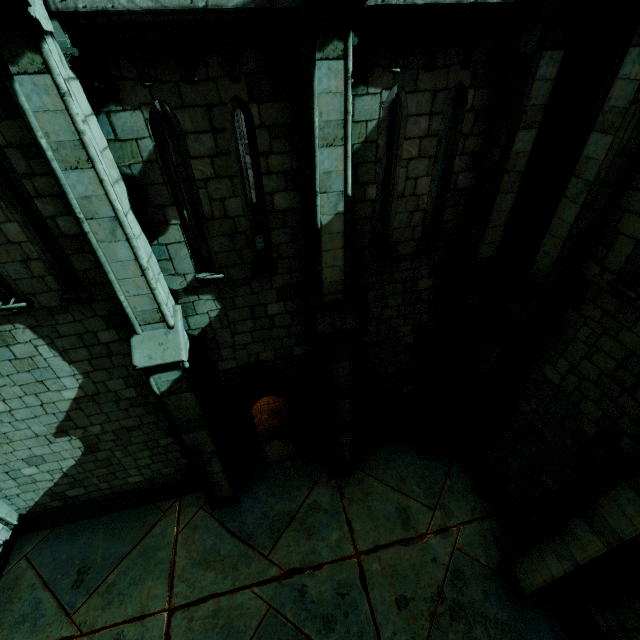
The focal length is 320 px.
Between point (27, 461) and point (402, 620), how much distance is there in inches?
349

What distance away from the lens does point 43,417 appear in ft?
21.7

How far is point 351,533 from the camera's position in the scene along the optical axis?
7934mm

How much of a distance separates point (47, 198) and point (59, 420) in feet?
15.7

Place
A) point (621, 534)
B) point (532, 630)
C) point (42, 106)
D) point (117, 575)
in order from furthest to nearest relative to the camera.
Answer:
point (117, 575) → point (532, 630) → point (621, 534) → point (42, 106)

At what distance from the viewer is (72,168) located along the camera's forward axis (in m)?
3.89

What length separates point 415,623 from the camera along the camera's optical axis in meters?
6.65

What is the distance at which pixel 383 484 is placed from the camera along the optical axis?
347 inches

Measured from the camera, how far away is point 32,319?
5445 millimetres

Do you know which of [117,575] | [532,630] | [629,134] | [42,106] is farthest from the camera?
[117,575]

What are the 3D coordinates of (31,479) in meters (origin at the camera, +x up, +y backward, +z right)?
(-3.75, -7.52, -6.78)

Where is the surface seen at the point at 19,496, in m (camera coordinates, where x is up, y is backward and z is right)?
(-4.28, -7.77, -7.29)

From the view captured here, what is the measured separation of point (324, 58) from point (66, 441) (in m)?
8.79

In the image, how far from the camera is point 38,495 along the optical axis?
310 inches

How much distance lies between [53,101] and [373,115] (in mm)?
3934

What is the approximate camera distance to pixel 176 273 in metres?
5.53

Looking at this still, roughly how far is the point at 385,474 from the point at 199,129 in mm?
9052

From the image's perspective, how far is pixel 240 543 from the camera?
7.85m

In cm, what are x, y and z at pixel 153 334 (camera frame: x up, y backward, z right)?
(-25, -556, -289)

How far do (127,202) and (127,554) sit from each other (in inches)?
325

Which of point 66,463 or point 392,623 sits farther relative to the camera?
point 66,463

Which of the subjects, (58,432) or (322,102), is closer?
(322,102)

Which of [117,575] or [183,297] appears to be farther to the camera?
[117,575]
